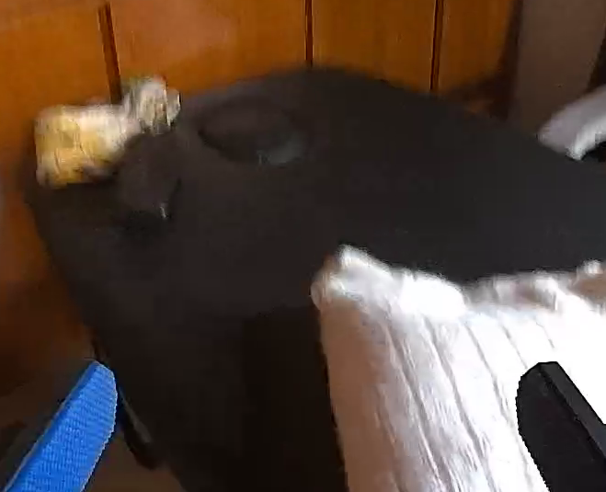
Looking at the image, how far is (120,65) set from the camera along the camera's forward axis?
30.79 inches

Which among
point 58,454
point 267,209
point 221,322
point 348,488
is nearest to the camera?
point 58,454

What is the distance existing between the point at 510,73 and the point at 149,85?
1.036 meters

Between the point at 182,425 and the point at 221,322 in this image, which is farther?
the point at 221,322

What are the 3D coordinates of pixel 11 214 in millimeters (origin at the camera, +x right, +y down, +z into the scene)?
(-448, -42, 791)

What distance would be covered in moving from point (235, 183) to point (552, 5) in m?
1.044

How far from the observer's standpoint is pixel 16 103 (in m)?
0.713

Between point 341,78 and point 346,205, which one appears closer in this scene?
point 346,205

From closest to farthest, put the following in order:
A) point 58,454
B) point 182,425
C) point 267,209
point 58,454
point 182,425
point 267,209

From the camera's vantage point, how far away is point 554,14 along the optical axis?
1.228 meters

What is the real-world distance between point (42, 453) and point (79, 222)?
1.780ft

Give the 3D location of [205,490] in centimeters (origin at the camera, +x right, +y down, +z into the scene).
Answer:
(-6.2, 15.7, 33.6)

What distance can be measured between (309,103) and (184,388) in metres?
0.542

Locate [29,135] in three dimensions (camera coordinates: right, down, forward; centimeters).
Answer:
(-39.9, -15.5, 74.9)

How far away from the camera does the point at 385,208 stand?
59.6 cm

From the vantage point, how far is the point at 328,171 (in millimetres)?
662

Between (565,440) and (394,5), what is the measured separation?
3.596 ft

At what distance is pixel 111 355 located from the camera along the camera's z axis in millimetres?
433

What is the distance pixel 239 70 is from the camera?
91.0 cm

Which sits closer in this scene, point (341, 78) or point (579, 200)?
point (579, 200)

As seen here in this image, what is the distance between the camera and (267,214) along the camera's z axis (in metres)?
0.589

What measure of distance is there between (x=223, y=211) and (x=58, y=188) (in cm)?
22.7

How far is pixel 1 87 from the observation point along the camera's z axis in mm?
688
